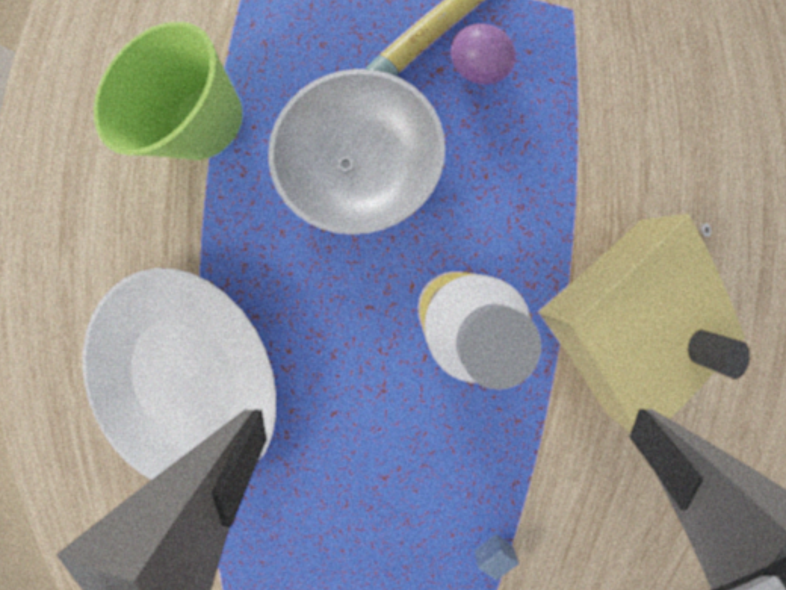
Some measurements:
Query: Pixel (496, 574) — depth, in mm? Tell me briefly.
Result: Somewhere near 283 mm.
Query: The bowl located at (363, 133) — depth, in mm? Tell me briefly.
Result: Somewhere near 244 mm.
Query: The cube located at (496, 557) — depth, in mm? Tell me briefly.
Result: Somewhere near 279 mm.
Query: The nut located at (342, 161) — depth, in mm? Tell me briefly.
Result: Somewhere near 245 mm.
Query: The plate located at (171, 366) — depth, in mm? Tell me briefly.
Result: Somewhere near 282 mm.
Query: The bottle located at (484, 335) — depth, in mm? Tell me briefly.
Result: Somewhere near 139 mm.
